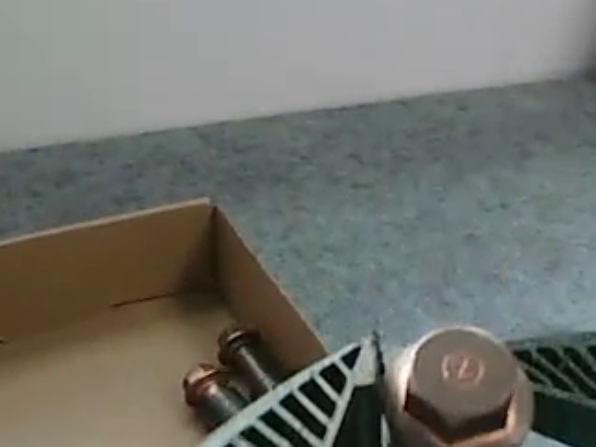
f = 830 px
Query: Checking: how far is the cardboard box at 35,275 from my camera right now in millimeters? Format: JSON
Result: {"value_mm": 372}
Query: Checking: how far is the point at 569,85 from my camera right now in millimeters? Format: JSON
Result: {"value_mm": 668}
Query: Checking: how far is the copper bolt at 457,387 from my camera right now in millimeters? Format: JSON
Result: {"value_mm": 109}
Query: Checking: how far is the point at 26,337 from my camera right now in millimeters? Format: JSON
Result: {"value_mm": 386}
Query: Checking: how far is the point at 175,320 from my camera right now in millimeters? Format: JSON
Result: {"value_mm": 401}
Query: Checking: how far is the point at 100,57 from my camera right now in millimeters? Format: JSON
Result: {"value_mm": 503}
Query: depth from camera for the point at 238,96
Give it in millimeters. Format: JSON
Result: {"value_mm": 554}
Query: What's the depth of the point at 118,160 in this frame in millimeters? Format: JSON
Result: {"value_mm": 511}
